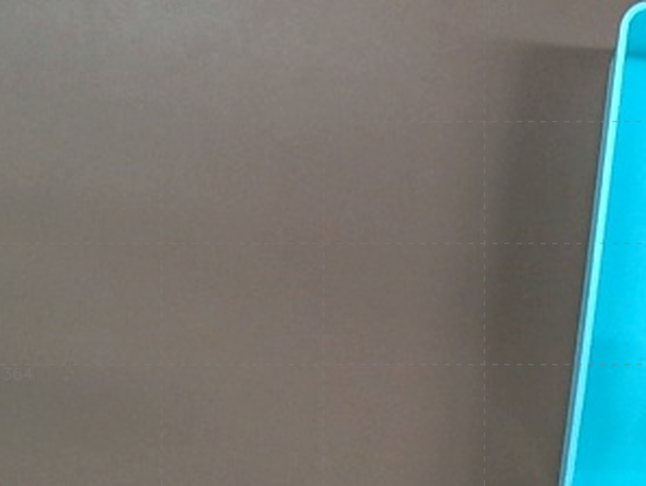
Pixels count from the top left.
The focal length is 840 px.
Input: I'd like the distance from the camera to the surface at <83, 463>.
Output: 586 mm
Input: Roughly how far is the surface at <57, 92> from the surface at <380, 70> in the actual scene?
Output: 207 mm
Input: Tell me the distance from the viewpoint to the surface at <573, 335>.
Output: 511 mm
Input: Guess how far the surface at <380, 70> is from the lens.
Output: 520 mm
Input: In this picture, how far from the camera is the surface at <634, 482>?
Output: 514 mm
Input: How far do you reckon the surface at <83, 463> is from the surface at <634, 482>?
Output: 360 mm
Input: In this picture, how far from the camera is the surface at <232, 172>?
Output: 545 mm
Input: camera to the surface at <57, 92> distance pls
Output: 564 mm
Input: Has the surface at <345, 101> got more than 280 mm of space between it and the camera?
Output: yes
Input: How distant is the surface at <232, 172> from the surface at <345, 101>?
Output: 85 mm
